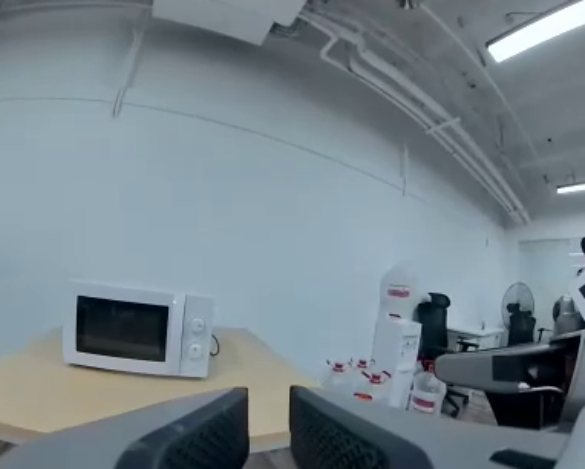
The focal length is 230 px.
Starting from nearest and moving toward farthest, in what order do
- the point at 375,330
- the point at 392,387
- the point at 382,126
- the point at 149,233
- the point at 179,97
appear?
1. the point at 149,233
2. the point at 179,97
3. the point at 392,387
4. the point at 375,330
5. the point at 382,126

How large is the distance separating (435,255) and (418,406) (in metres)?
1.831

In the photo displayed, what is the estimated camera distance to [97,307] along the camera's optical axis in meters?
0.507

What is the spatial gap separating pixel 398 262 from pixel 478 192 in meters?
2.884

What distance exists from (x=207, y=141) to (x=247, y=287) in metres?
1.097

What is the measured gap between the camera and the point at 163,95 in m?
1.517

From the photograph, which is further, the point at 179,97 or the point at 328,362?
the point at 328,362

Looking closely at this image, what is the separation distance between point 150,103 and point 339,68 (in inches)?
61.26

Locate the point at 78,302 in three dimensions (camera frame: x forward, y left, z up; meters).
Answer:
(0.487, 0.604, -0.170)

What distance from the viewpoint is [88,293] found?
0.500m

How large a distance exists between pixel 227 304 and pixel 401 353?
1.618m

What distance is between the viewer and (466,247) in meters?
3.230

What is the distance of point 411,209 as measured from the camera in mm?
2602

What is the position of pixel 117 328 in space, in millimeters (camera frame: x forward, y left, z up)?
(519, 498, -252)

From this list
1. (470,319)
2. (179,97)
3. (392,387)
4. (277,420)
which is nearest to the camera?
(277,420)

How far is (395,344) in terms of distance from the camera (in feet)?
6.217

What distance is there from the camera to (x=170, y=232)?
140.8 cm

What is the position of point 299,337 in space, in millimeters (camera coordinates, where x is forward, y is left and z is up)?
(1704, -63, -805)

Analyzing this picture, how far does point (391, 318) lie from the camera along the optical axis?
203.4cm

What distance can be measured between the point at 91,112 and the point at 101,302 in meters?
1.569

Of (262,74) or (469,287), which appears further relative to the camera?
(469,287)

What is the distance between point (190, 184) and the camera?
1.519 m

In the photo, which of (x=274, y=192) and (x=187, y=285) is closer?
(x=187, y=285)
